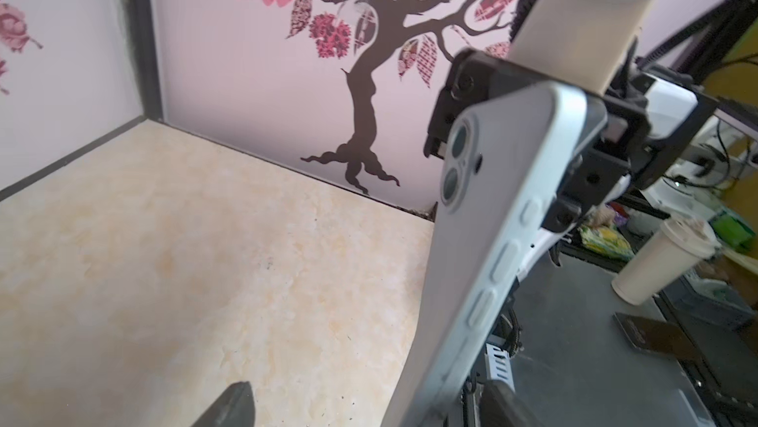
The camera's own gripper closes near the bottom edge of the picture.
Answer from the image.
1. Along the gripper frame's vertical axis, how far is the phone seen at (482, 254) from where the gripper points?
0.038 meters up.
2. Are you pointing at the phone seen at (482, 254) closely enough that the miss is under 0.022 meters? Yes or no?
No.
